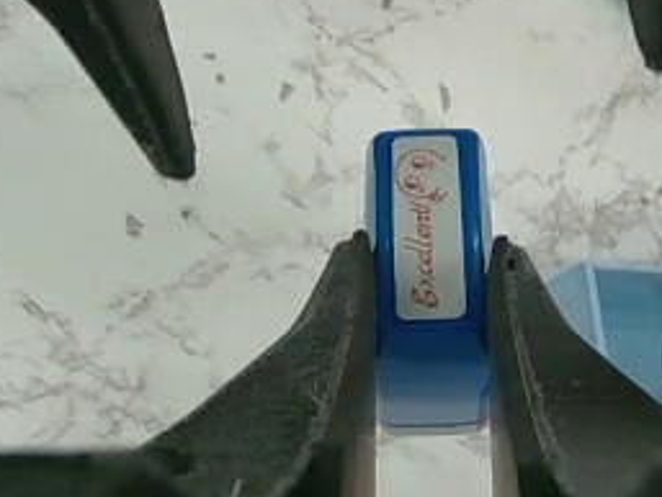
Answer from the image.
Input: How far away does point [619, 21] sit from the point where this was shot?
Output: Point [619, 21] sits about 24.0 inches away.
Input: distance from camera to point [32, 227]?
Output: About 17.5 inches from the camera.
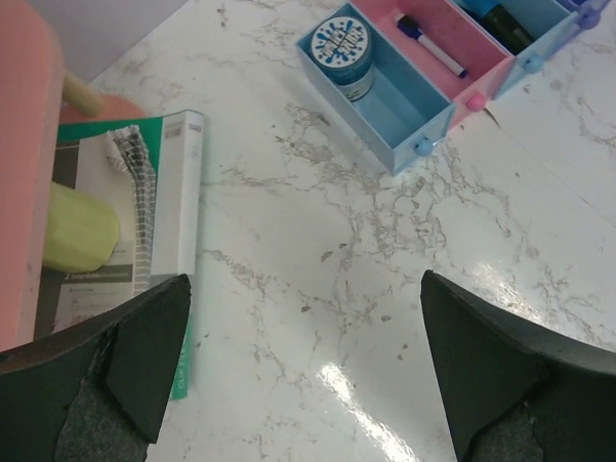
Input: How far away does point [169, 298] sit from the point where this was shot?
Output: Point [169, 298] sits about 5.0 inches away.
Input: distance from camera to point [147, 48]?
Output: About 21.2 inches from the camera.
